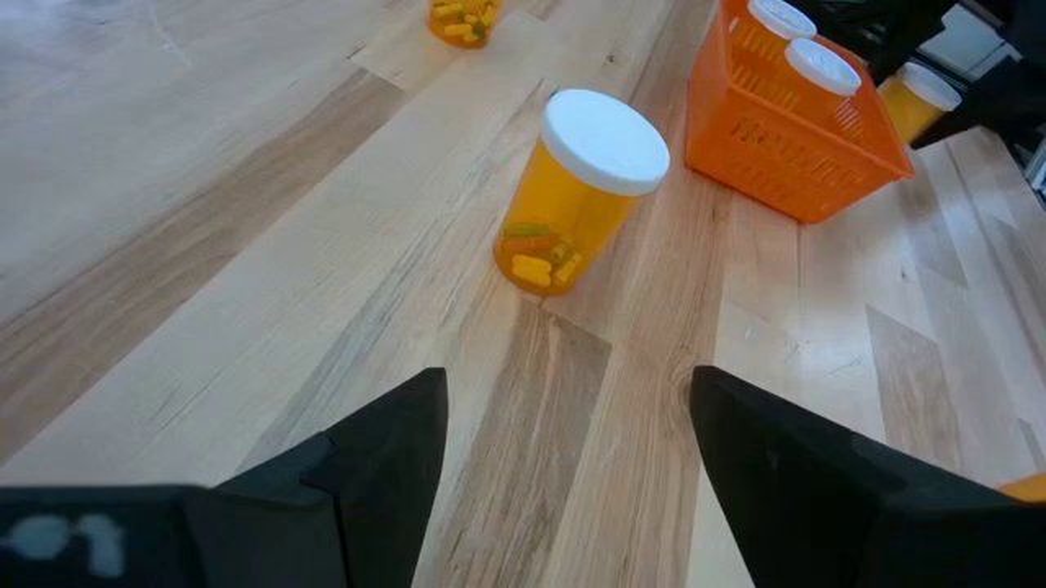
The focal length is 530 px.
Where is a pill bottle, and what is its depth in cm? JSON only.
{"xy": [597, 165], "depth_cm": 16.0}
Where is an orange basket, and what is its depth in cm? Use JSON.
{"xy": [808, 165], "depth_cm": 28.1}
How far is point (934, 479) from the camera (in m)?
0.061
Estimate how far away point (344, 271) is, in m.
0.187
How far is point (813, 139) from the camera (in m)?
0.268
